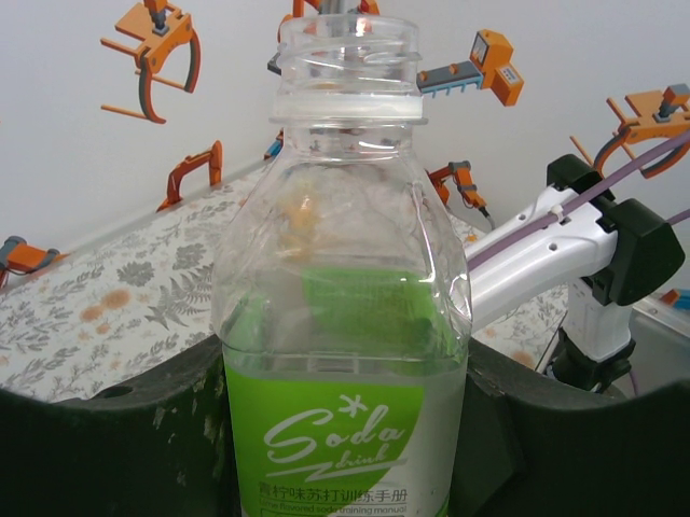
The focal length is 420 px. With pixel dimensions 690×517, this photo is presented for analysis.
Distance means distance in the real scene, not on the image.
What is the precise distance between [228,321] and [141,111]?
77.1 cm

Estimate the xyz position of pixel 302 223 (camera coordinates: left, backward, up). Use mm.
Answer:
(8, -86, 7)

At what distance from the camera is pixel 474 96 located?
0.848 meters

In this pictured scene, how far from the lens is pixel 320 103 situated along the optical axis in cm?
8.5

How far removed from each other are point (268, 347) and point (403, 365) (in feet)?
0.087

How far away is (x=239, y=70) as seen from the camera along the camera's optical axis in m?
0.851

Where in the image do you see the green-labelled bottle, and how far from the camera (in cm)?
(345, 269), 8.2 cm

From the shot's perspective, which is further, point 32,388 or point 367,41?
point 32,388

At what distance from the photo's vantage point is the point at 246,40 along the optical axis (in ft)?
2.704

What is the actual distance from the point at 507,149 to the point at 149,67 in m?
0.687

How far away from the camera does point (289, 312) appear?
0.082 m

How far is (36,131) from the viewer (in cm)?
61.9

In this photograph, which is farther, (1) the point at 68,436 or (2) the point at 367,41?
(2) the point at 367,41

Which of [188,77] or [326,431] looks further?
[188,77]

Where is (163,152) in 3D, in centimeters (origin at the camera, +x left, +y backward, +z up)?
(34.2, -80.9, 20.6)

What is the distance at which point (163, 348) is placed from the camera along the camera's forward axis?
622mm

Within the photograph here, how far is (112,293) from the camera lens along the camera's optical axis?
2.239 feet

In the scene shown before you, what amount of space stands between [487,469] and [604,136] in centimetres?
82.9
